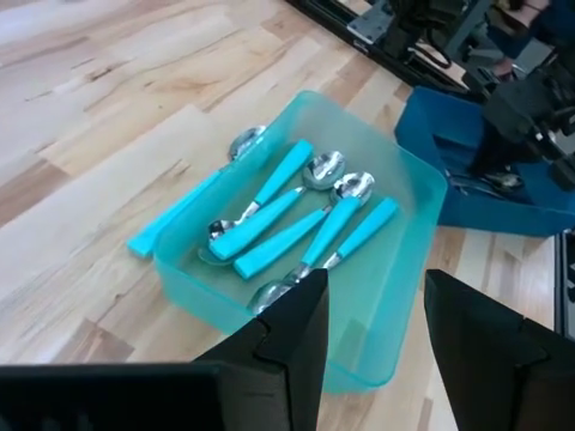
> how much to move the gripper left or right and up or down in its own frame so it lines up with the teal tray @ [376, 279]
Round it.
right by 1in, then down by 5in
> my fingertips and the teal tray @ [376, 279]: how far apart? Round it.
11in
